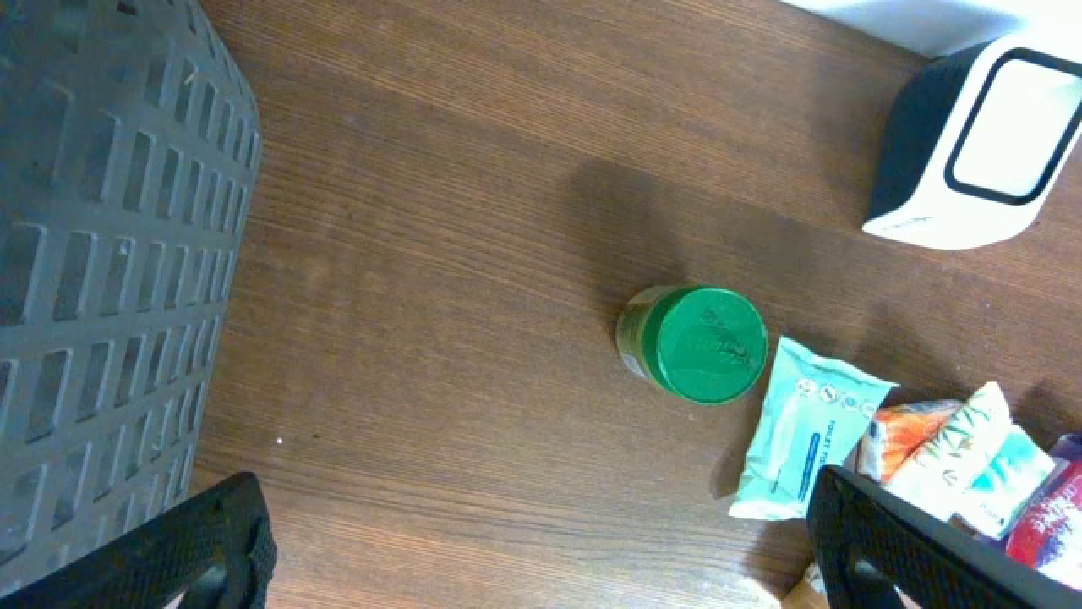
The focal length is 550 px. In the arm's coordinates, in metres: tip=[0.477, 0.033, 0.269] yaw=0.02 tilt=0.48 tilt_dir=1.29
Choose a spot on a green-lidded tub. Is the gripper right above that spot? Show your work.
Green-lidded tub: pixel (688, 327)
Spot straight below the gripper: (478, 355)
Gap right in the picture ≈ 0.109 m
Gap up in the picture ≈ 0.023 m
Picture right, in the arm's axes = (cos(yaw), sin(yaw)) = (cos(0.02), sin(0.02)) = (1.000, 0.020)
Picture up, in the arm's axes = (-sin(yaw), cos(yaw)) = (-0.020, 1.000)
Move = gap right * picture right + gap up * picture up = 0.109 * (1.000, 0.020) + 0.023 * (-0.020, 1.000) = (0.109, 0.025) m
Goal = tip + move = (0.477, 0.033) + (0.109, 0.025) = (0.586, 0.058) m
Distance to move = sqrt(0.109^2 + 0.025^2) = 0.112 m
Lined up (within 0.02 m)? 0.112 >= 0.02, so no
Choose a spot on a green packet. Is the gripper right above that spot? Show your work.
Green packet: pixel (824, 396)
Spot straight below the gripper: (478, 355)
Gap right in the picture ≈ 0.235 m
Gap up in the picture ≈ -0.027 m
Picture right, in the arm's axes = (cos(yaw), sin(yaw)) = (cos(0.02), sin(0.02)) = (1.000, 0.020)
Picture up, in the arm's axes = (-sin(yaw), cos(yaw)) = (-0.020, 1.000)
Move = gap right * picture right + gap up * picture up = 0.235 * (1.000, 0.020) + (-0.027) * (-0.020, 1.000) = (0.236, -0.022) m
Goal = tip + move = (0.477, 0.033) + (0.236, -0.022) = (0.713, 0.011) m
Distance to move = sqrt(0.236^2 + (-0.022)^2) = 0.237 m
Lined up (within 0.02 m)? 0.237 >= 0.02, so no
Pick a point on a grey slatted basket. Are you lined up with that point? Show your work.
Grey slatted basket: pixel (132, 146)
Spot straight below the gripper: (478, 355)
Gap right in the picture ≈ -0.123 m
Gap up in the picture ≈ 0.086 m
Picture right, in the arm's axes = (cos(yaw), sin(yaw)) = (cos(0.02), sin(0.02)) = (1.000, 0.020)
Picture up, in the arm's axes = (-sin(yaw), cos(yaw)) = (-0.020, 1.000)
Move = gap right * picture right + gap up * picture up = -0.123 * (1.000, 0.020) + 0.086 * (-0.020, 1.000) = (-0.125, 0.084) m
Goal = tip + move = (0.477, 0.033) + (-0.125, 0.084) = (0.352, 0.117) m
Distance to move = sqrt((-0.125)^2 + 0.084^2) = 0.151 m
Lined up (within 0.02 m)? 0.151 >= 0.02, so no
